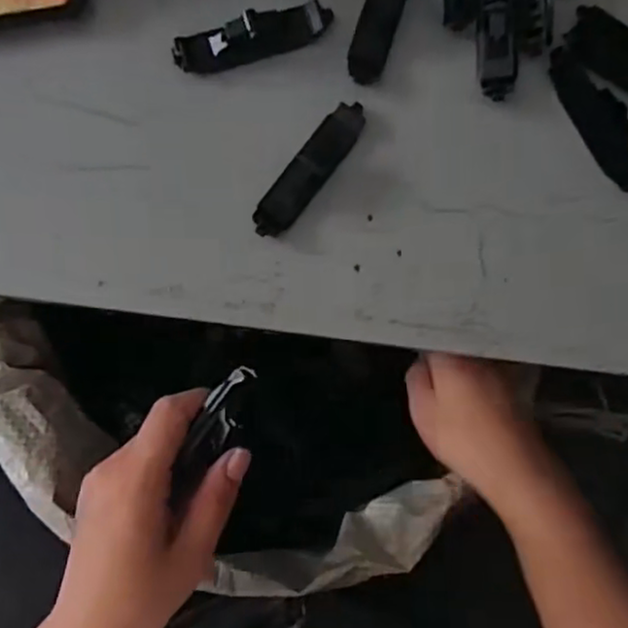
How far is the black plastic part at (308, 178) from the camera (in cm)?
33.0
